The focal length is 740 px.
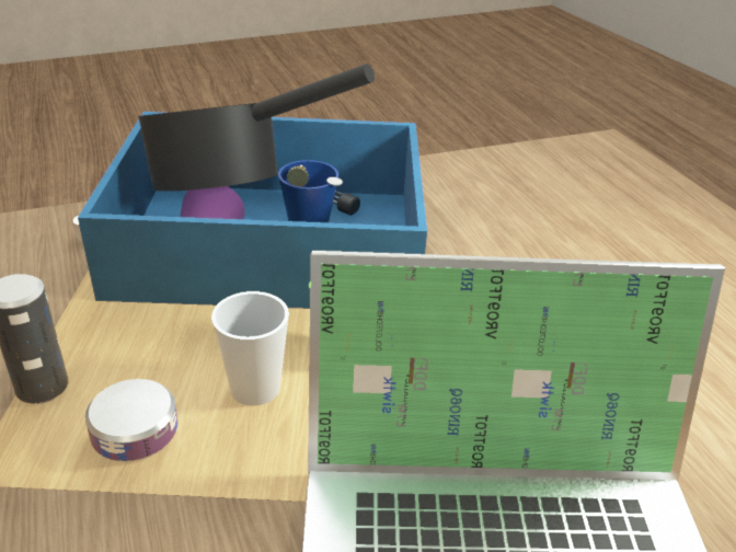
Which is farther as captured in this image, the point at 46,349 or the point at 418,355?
the point at 46,349

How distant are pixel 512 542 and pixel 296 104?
1.792 ft

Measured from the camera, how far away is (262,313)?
2.574 feet

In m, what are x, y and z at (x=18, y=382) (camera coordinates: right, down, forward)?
(-0.354, 0.108, 0.752)

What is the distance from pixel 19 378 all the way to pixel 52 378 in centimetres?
3.0

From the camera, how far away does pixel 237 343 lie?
28.35 inches

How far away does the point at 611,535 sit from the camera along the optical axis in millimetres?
657

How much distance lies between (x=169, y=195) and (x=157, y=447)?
0.508 meters

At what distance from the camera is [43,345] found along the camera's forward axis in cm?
73.6

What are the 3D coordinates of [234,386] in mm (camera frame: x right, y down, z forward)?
(-138, 114, 770)

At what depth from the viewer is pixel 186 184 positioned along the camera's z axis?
0.916 meters

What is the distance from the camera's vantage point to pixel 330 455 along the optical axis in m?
0.695

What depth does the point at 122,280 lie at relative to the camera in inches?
35.35

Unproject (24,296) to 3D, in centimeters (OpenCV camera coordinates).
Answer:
(-32.5, 1.9, 70.3)

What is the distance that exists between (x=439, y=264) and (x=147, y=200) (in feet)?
1.996

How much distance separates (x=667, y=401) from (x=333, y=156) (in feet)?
2.044

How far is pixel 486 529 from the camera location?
65.7 cm

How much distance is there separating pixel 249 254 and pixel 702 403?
0.539 m

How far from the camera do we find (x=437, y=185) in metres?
1.194
